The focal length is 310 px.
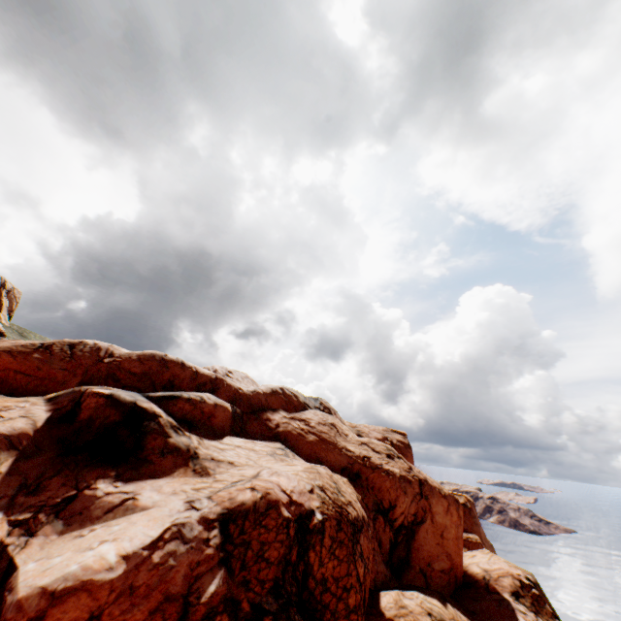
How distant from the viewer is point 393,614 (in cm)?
1756

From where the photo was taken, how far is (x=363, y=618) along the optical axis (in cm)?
1574

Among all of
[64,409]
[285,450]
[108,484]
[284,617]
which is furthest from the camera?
[285,450]

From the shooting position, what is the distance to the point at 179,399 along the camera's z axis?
24.0 meters

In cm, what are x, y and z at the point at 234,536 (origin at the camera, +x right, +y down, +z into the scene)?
(-346, 1025, 1410)

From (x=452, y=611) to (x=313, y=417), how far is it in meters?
17.4

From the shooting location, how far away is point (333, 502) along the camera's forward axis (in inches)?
698

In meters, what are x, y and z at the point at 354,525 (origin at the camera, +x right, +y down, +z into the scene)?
(2.51, 12.20, 17.62)

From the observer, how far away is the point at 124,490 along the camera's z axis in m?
15.9

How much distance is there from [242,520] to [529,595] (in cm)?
3151

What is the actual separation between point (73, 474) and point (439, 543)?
103ft

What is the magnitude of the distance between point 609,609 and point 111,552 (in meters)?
95.9

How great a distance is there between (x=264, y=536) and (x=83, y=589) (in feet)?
22.3

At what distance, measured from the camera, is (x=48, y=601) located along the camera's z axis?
9.85 meters

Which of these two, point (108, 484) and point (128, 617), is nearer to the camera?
point (128, 617)

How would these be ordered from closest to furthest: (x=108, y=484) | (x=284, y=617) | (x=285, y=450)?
1. (x=284, y=617)
2. (x=108, y=484)
3. (x=285, y=450)

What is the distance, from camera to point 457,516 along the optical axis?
32.6m

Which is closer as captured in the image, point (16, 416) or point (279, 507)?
point (279, 507)

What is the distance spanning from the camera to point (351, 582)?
15.6 m

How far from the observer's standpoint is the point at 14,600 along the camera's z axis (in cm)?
995

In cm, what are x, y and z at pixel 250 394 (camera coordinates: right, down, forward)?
(-602, 846, 3131)

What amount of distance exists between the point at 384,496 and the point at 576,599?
74905 mm

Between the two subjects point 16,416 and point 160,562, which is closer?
point 160,562
